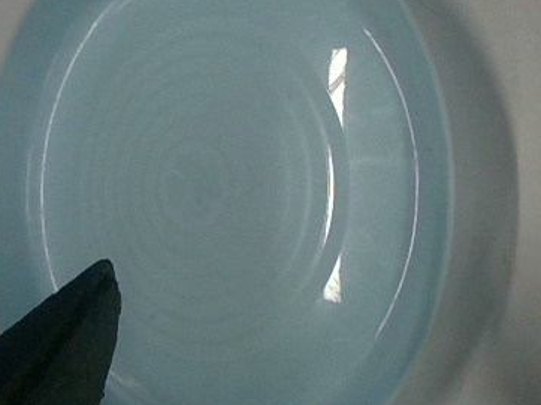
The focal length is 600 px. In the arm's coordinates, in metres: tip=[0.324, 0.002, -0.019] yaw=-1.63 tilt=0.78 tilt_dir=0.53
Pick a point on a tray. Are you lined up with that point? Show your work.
Tray: at (220, 183)
Going straight down, the gripper lands at: (460, 260)
Gap right in the picture ≈ -0.075 m
Gap up in the picture ≈ 0.021 m
Picture right, in the arm's axes = (cos(yaw), sin(yaw)) = (cos(-1.63), sin(-1.63)) = (-0.059, -0.998)
Picture up, in the arm's axes = (-sin(yaw), cos(yaw)) = (0.998, -0.059)
Move = gap right × picture right + gap up × picture up = -0.075 × (-0.059, -0.998) + 0.021 × (0.998, -0.059) = (0.025, 0.074) m
Goal = tip + move = (0.324, 0.002) + (0.025, 0.074) = (0.349, 0.076) m
Distance to move = √(0.025² + 0.074²) = 0.078 m
Lined up (within 0.02 m)? 0.078 ≥ 0.02, so no
